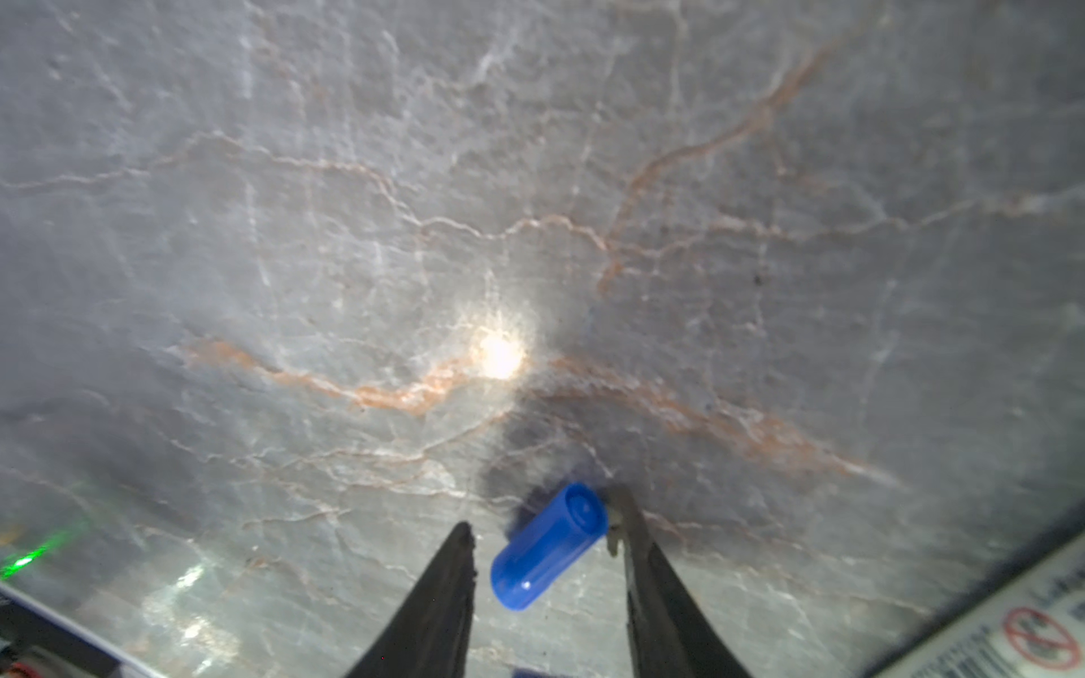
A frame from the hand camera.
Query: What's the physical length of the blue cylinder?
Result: 1.4 in
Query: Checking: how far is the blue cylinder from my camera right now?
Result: 3.5 in
